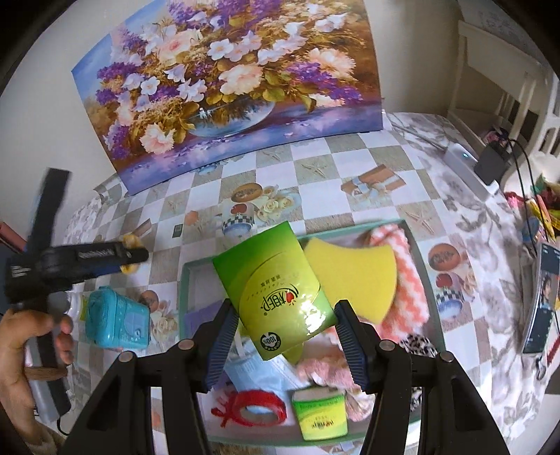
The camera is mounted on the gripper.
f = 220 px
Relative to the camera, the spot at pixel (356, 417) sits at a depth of 15.6 cm.
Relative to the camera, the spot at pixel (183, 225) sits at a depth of 34.1 cm.
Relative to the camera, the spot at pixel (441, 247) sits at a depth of 23.3 cm.
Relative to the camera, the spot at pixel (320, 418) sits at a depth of 15.3 cm.
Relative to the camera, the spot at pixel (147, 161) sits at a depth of 37.4 cm.
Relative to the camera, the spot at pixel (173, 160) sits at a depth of 38.3 cm.
